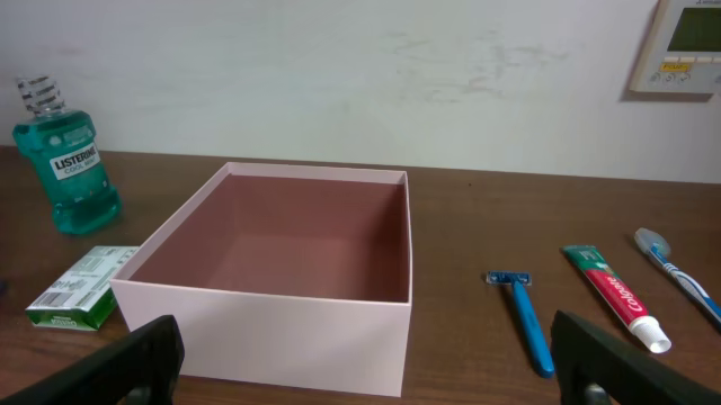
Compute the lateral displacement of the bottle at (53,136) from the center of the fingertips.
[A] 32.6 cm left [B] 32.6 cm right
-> [A] 32.6 cm left
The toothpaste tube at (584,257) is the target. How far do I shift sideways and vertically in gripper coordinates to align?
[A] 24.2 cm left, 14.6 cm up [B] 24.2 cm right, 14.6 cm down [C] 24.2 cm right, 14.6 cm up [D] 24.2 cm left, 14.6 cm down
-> [B] 24.2 cm right, 14.6 cm down
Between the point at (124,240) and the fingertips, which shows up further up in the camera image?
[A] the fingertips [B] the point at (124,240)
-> [B] the point at (124,240)
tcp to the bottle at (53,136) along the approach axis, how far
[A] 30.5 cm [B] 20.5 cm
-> [A] 30.5 cm
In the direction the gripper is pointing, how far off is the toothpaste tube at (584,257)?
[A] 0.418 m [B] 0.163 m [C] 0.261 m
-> [C] 0.261 m
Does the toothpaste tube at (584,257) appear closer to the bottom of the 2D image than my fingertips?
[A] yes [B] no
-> [B] no
